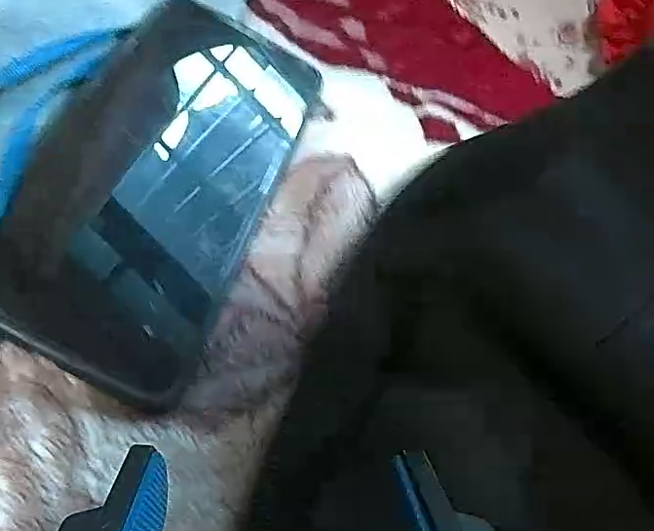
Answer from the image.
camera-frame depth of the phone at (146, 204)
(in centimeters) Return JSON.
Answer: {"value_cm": 18.1}
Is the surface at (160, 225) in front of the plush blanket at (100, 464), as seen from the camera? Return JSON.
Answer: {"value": false}
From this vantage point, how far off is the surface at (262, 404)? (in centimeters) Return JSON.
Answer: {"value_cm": 16.7}
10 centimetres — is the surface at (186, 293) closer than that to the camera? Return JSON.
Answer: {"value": false}
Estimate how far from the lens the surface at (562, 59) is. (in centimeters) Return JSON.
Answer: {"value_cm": 45.0}
